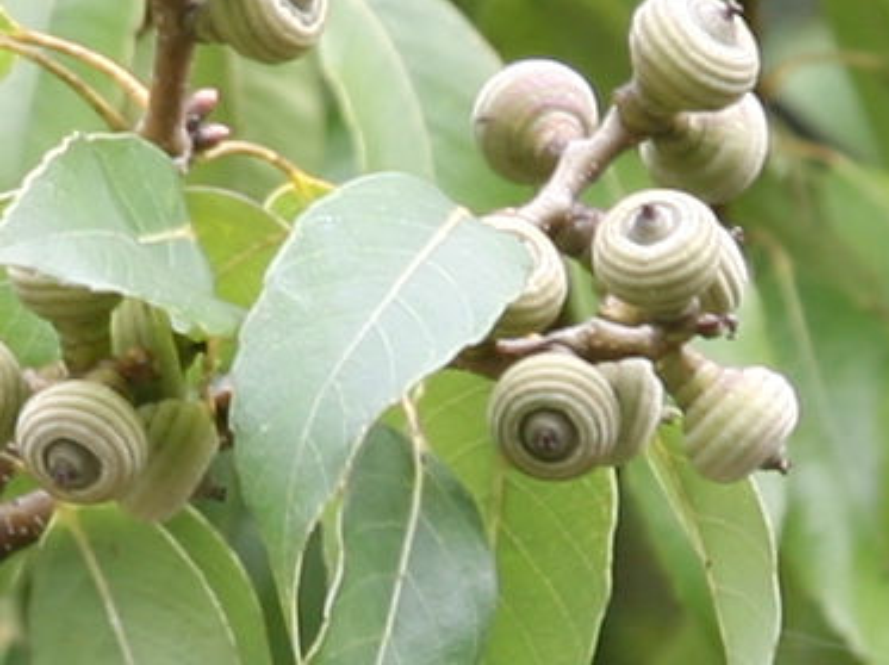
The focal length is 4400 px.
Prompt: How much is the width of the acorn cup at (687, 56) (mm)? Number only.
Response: 11

